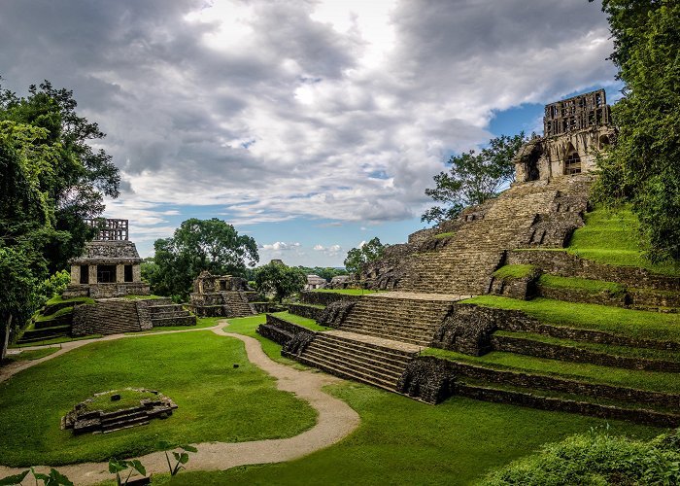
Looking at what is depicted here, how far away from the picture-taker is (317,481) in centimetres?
723

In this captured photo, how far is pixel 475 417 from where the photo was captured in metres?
9.53

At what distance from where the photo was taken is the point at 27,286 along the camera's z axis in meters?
12.1

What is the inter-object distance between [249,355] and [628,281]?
50.4ft

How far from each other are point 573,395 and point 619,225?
12.7 m

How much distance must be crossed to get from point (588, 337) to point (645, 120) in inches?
234

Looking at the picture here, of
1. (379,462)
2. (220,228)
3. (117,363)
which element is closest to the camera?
(379,462)

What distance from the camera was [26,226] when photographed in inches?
526

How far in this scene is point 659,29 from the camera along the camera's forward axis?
1001cm

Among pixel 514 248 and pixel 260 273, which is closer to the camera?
pixel 514 248

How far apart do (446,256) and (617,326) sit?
11.2 metres

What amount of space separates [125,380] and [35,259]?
510cm

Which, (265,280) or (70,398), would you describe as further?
(265,280)

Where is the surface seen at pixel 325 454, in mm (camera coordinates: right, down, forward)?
(-299, 4483, 8250)

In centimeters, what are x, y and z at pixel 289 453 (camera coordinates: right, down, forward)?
(-109, 450, 831)

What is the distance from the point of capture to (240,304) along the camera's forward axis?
36.0m

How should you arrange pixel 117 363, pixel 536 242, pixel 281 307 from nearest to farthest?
pixel 117 363
pixel 536 242
pixel 281 307

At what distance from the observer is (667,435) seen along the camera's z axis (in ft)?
18.4

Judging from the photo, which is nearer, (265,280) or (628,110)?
(628,110)

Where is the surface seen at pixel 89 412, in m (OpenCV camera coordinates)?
(-6.43, 4.36, 9.99)

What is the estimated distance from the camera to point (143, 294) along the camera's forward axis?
33438 mm

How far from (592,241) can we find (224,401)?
55.7ft

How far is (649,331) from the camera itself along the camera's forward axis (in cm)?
1048
